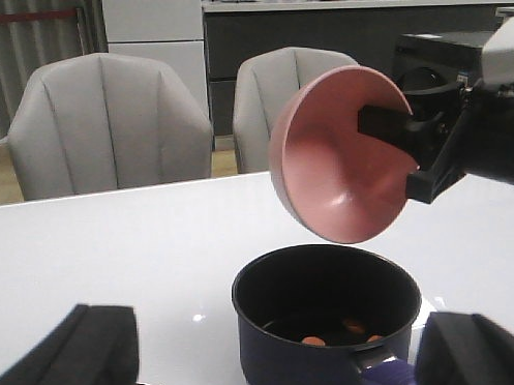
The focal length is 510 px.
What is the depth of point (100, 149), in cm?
133.0
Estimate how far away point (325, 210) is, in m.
0.412
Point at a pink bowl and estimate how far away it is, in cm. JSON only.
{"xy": [339, 178], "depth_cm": 43.1}
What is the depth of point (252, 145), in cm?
132.9
